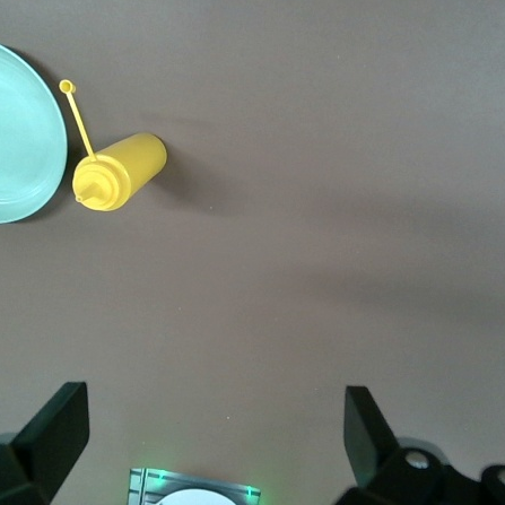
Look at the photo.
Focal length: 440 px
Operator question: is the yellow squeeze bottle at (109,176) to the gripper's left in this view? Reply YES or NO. YES
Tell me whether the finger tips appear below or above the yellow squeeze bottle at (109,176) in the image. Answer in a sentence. In the image, the finger tips are below the yellow squeeze bottle at (109,176).
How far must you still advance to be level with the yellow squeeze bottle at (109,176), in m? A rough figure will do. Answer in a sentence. The yellow squeeze bottle at (109,176) lies ahead of the gripper tips, along the gripper axis, by 0.20 m.
